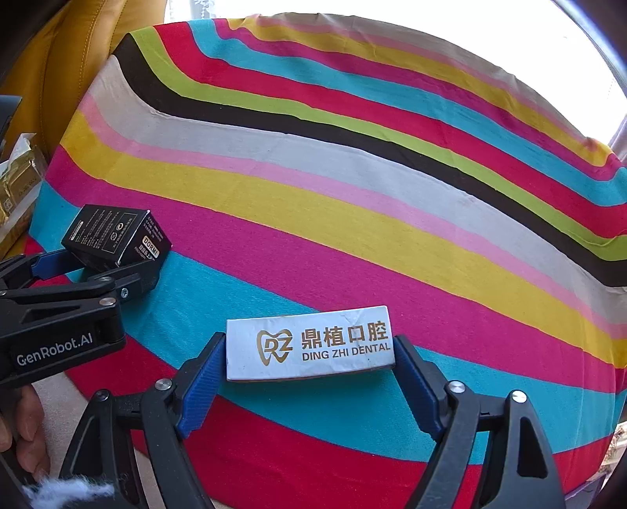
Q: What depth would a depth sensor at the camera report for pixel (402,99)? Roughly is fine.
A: 28 centimetres
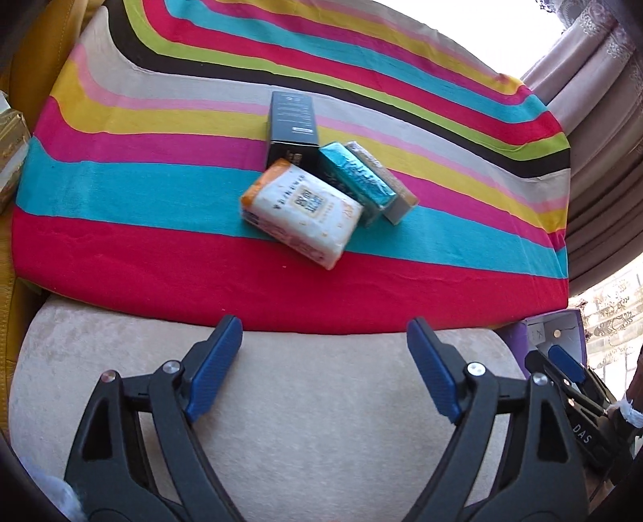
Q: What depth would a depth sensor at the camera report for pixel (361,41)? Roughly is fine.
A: 36 centimetres
